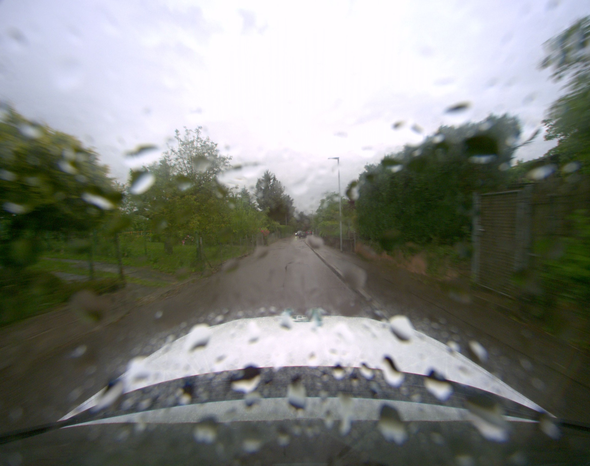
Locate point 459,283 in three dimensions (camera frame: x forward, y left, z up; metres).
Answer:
(4.35, -3.16, -1.00)

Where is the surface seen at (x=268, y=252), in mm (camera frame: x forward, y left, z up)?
(17484, 2434, -1601)

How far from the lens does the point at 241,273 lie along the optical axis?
27.2ft

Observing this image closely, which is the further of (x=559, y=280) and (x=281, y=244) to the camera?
(x=281, y=244)

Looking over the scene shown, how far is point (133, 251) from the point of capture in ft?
26.7

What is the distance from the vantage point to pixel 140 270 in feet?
23.7

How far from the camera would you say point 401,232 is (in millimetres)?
6255

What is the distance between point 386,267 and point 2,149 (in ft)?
27.7

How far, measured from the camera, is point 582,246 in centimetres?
247

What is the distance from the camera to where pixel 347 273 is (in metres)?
7.22

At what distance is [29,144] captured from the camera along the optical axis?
2511 mm

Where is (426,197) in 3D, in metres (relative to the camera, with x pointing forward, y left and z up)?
(4.90, -2.83, 0.75)

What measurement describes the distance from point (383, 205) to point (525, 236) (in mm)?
3902

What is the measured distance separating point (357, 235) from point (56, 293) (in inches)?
453

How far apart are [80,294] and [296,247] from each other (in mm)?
17652

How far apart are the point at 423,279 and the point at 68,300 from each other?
23.3ft

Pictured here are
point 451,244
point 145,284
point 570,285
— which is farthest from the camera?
point 145,284

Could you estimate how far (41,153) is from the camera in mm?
2637

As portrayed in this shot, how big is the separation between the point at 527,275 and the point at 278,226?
4305cm

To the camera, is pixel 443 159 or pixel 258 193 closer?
pixel 443 159

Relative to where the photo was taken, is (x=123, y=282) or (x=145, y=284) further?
(x=145, y=284)

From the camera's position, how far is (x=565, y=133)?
2.44 m

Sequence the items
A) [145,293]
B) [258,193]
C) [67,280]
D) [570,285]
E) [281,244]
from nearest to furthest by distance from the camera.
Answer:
1. [570,285]
2. [67,280]
3. [145,293]
4. [281,244]
5. [258,193]
